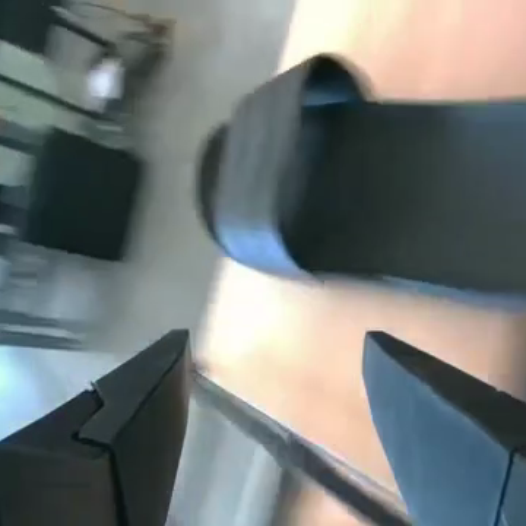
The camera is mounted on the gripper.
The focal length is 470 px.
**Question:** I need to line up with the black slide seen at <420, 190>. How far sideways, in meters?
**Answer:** 0.071 right

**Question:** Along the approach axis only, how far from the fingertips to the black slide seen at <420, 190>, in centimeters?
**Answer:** 11.1

